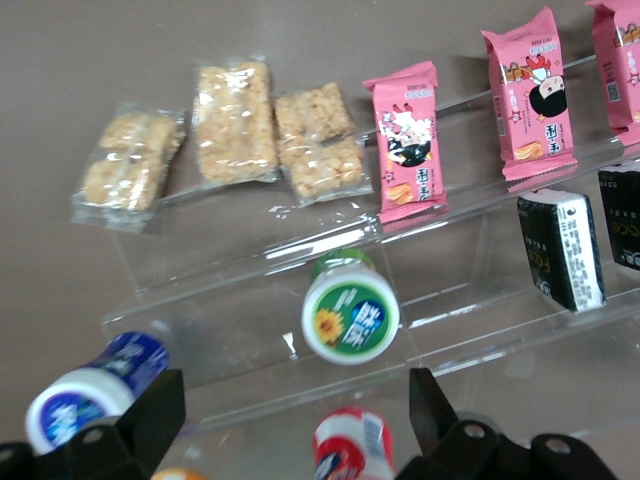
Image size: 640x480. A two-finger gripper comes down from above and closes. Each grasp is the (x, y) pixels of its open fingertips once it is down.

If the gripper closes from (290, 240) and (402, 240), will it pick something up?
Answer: No

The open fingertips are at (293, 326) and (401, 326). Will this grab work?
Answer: Yes

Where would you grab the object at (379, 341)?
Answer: [[287, 314], [407, 293]]

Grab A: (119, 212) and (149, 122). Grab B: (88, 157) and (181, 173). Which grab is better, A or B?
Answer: B

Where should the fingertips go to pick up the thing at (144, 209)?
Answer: [[84, 171], [178, 189]]

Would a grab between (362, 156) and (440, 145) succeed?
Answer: Yes

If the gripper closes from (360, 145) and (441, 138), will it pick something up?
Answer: Yes

